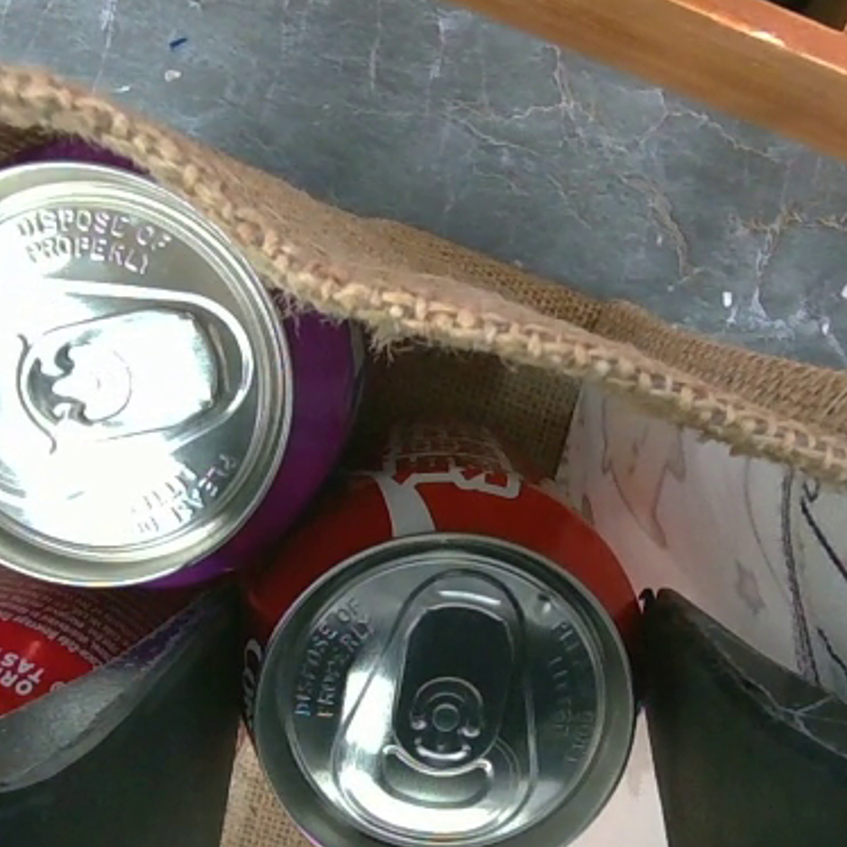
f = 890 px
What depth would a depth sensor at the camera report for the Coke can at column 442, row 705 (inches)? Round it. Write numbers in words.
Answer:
Five inches.
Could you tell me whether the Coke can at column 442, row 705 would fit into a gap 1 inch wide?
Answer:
Nope.
